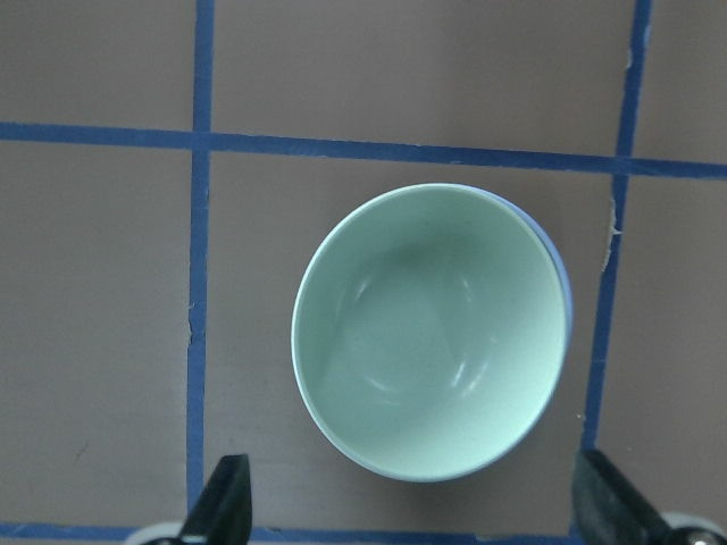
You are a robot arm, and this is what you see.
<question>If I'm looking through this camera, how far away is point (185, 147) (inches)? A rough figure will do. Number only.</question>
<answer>12</answer>
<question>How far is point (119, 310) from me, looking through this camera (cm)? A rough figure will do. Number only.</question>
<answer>31</answer>
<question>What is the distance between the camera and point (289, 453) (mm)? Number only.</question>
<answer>323</answer>
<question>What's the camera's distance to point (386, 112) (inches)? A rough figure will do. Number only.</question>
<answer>12</answer>
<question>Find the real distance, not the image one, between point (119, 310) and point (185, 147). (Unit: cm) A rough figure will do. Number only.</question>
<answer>10</answer>
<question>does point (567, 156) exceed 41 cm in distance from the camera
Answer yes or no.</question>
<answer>no</answer>
